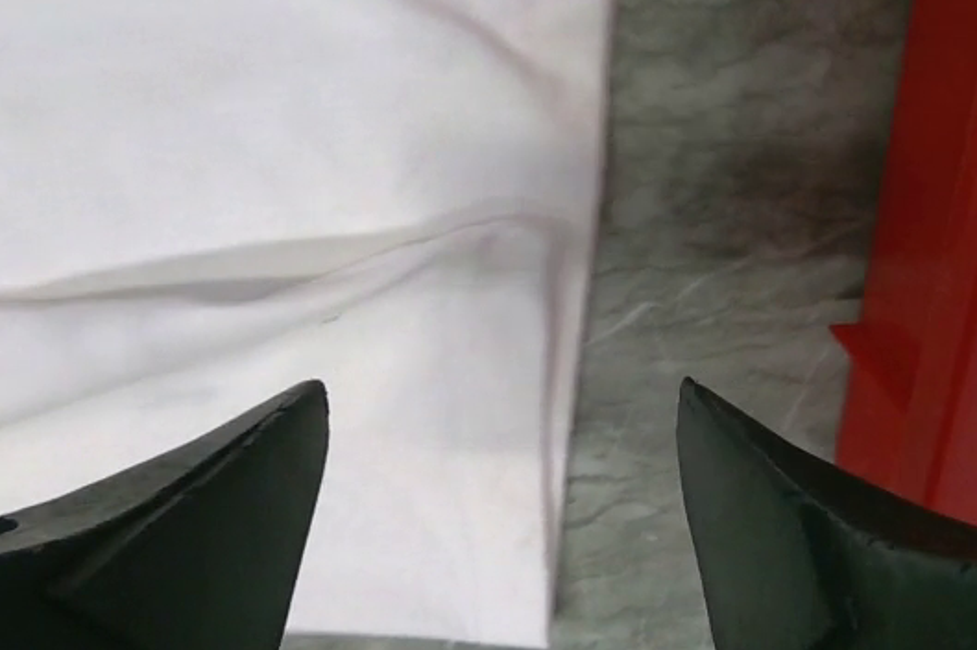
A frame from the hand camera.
The gap from the gripper tips to the white cloth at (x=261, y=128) is around 0.097 m.
